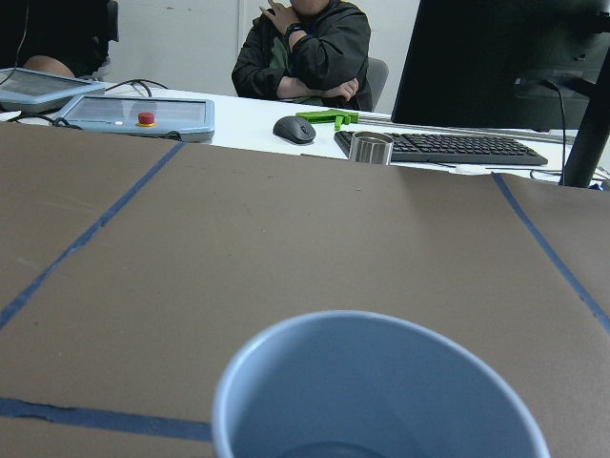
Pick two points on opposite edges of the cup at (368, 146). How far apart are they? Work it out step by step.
Real size ≈ 5.4 cm
Endpoints: (351, 145), (391, 149)
Size in pixels = √((391 − 351)² + (149 − 145)²) = 40 px
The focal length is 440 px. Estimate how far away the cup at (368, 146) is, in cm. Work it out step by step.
Distance from the camera = focal length × real size / size in pixels = 440 × 5.4 / 40 = 59.4 cm
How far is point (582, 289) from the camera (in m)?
0.36
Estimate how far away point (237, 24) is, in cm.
222.0
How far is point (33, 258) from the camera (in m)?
0.32
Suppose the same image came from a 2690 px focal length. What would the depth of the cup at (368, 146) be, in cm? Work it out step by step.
Distance from the camera = focal length × real size / size in pixels = 2690 × 5.4 / 40 = 363.2 cm
